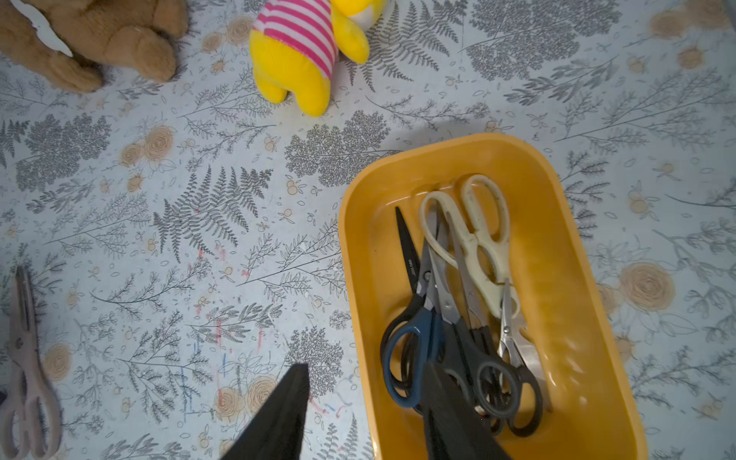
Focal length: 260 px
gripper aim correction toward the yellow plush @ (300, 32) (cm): left: 5.9; up: 13.1
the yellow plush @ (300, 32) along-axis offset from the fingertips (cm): 21.3
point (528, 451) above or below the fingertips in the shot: below
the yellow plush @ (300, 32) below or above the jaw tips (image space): above
